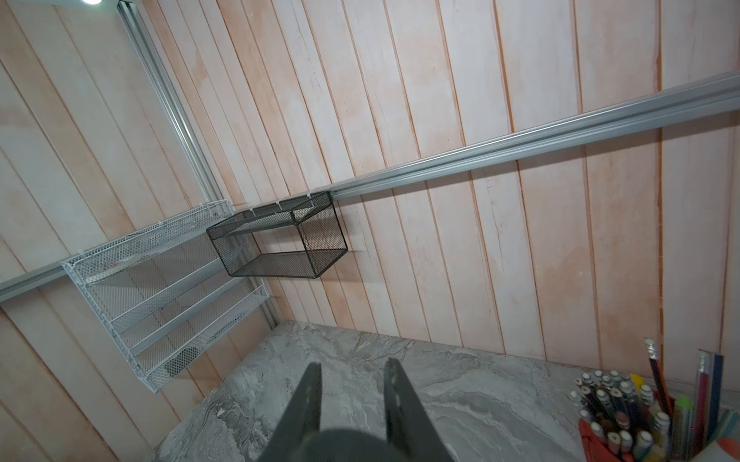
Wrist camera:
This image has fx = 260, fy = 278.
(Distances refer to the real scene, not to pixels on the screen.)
(1) How much is the distance from the point at x=441, y=396 to the point at x=579, y=187?
Solution: ~0.393 metres
(2) At what distance from the camera does the point at x=532, y=78 appear?
Solution: ~0.344 metres
(3) is the point at x=441, y=396 behind the point at x=579, y=187 depth-wise
Solution: Yes
(4) How far is the point at x=136, y=402 from where the picture was taken?
Solution: ~0.624 metres
(5) Which is farther from the spot the photo was taken from, the point at x=397, y=160 or the point at x=462, y=79?
Solution: The point at x=397, y=160
(6) What's the as-the-crow-flies distance from the point at x=462, y=79 to the point at x=136, y=402?
Solution: ~0.944 metres
(7) Find the depth of the point at x=439, y=56.
Solution: ~0.389 metres
